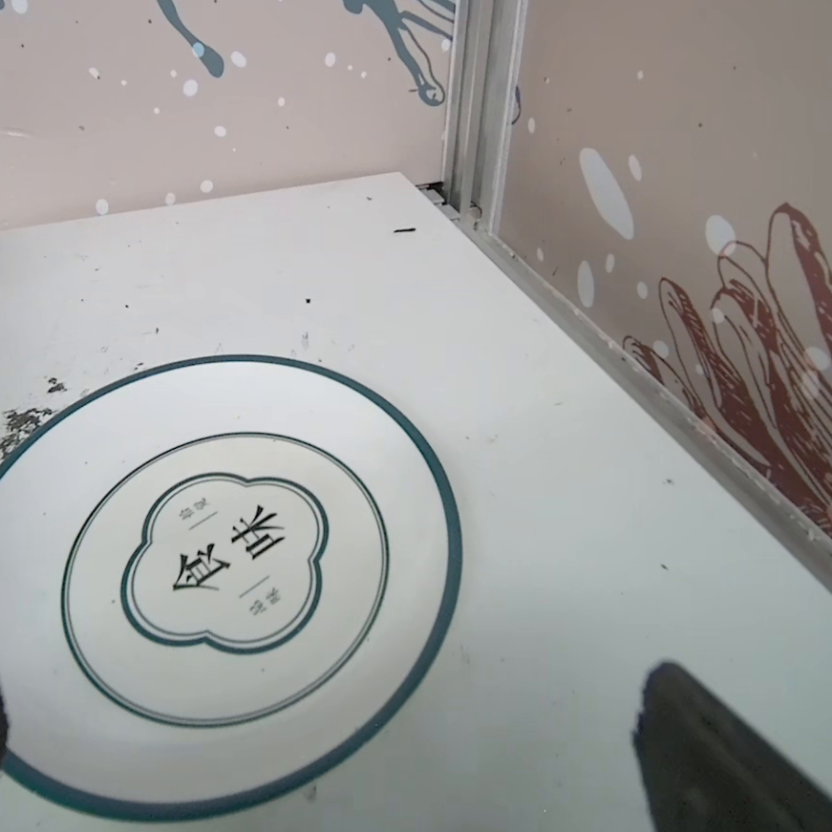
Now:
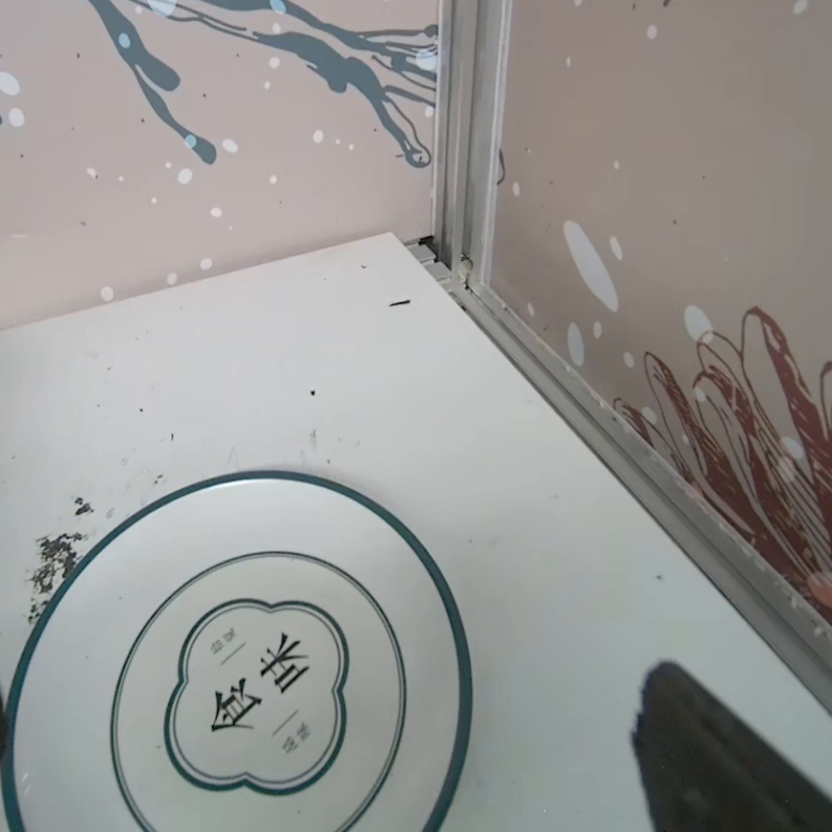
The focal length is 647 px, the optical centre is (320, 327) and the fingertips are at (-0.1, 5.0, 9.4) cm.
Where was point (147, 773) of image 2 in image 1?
[98, 625]
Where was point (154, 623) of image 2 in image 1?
[119, 489]
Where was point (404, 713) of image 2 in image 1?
[384, 587]
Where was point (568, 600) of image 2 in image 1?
[571, 494]
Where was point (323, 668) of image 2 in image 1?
[299, 539]
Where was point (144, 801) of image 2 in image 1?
[92, 652]
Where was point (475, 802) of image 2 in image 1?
[456, 676]
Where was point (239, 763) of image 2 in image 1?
[200, 621]
